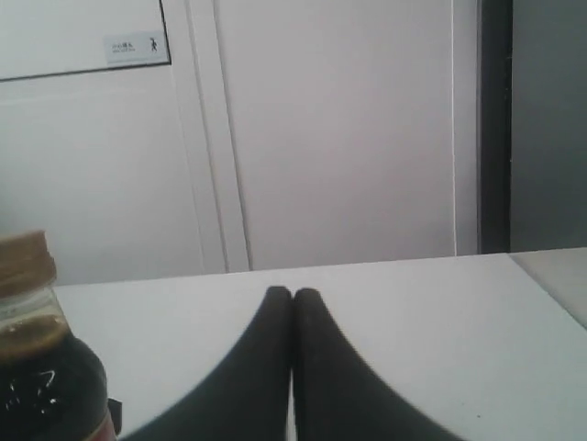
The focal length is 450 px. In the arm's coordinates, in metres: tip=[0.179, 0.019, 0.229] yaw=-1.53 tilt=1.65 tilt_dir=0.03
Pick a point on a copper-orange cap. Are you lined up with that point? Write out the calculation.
Copper-orange cap: pixel (23, 262)
Going straight down, the gripper lands: below the image
Offset right in the image ~ -0.133 m
Offset up in the image ~ 0.104 m
Image right, in the arm's axes = (cos(yaw), sin(yaw)) = (cos(-1.53), sin(-1.53)) = (0.041, -0.999)
Image up, in the arm's axes = (-sin(yaw), cos(yaw)) = (0.999, 0.041)
Move = offset right * image right + offset up * image up = -0.133 * (0.041, -0.999) + 0.104 * (0.999, 0.041) = (0.098, 0.137) m
Goal = tip + move = (0.179, 0.019) + (0.098, 0.137) = (0.277, 0.156) m
Length of the move = sqrt(0.098**2 + 0.137**2) = 0.168 m
Lined up (within 0.02 m)? 0.168 >= 0.02, so no
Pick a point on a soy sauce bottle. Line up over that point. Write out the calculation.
Soy sauce bottle: pixel (41, 377)
Going straight down, the gripper lands: below the image
Offset right in the image ~ -0.136 m
Offset up in the image ~ 0.093 m
Image right, in the arm's axes = (cos(yaw), sin(yaw)) = (cos(-1.53), sin(-1.53)) = (0.041, -0.999)
Image up, in the arm's axes = (-sin(yaw), cos(yaw)) = (0.999, 0.041)
Move = offset right * image right + offset up * image up = -0.136 * (0.041, -0.999) + 0.093 * (0.999, 0.041) = (0.087, 0.140) m
Goal = tip + move = (0.179, 0.019) + (0.087, 0.140) = (0.266, 0.159) m
Length of the move = sqrt(0.087**2 + 0.140**2) = 0.165 m
Lined up to begin with (within 0.02 m)? 0.165 >= 0.02, so no
